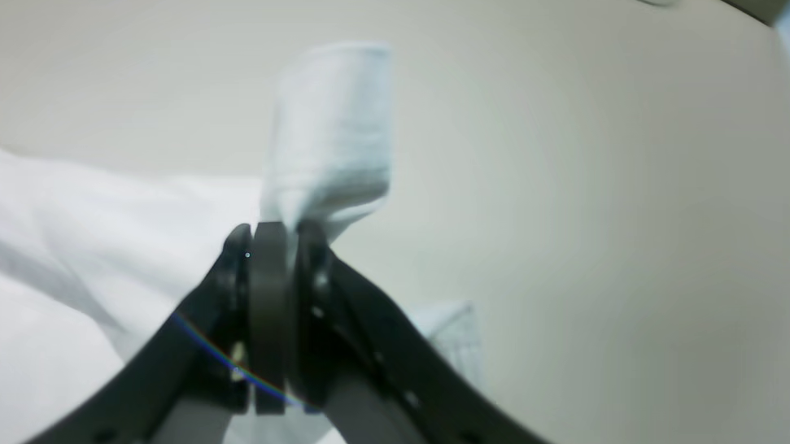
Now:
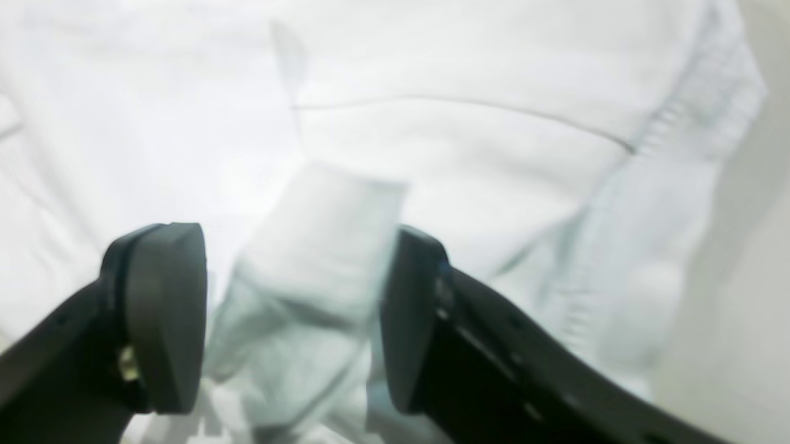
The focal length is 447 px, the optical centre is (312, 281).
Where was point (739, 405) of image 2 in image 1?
out of view
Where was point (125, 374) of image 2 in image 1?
on the gripper
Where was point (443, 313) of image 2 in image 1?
on the gripper
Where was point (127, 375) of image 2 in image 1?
on the gripper
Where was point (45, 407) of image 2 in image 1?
on the gripper
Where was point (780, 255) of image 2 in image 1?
out of view
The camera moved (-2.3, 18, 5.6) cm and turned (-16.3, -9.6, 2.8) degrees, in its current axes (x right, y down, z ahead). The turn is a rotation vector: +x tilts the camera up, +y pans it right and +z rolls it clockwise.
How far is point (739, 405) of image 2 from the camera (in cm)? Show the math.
Match in image 1: out of view, so can't triangulate
Estimated depth ≈ 15.6 cm
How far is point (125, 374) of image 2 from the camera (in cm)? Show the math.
Match in image 1: it moves with the camera, so can't triangulate
Estimated depth ≈ 8.8 cm
